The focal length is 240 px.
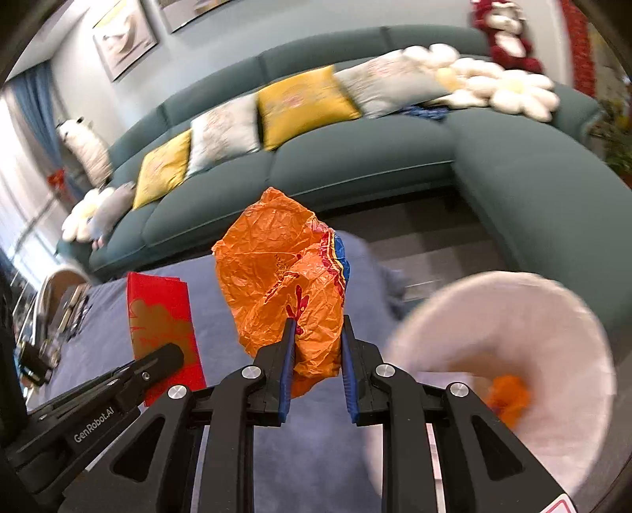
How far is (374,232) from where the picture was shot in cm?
103.2

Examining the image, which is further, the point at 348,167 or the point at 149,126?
the point at 149,126

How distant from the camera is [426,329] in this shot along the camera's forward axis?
0.618 feet

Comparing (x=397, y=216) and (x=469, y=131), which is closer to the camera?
(x=469, y=131)

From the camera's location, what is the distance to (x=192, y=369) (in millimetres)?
139

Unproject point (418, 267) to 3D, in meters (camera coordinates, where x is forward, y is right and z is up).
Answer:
(0.854, 0.371, -0.008)

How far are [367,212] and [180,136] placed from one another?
1153mm

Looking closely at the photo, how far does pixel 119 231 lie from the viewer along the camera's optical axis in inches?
40.97

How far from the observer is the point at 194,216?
0.91 m

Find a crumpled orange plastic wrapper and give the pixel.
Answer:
[276,276]

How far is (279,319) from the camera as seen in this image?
12.2 centimetres

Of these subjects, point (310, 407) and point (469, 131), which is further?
point (469, 131)

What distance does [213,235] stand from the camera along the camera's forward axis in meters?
0.96

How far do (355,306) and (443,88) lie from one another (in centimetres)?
109.4

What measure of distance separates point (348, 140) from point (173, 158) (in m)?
0.96

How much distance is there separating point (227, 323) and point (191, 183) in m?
0.93

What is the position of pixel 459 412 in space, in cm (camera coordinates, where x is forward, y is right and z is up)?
(5.2, 4.0, -4.2)

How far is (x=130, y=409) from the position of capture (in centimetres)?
6.3

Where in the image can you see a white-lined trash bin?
[553,315]
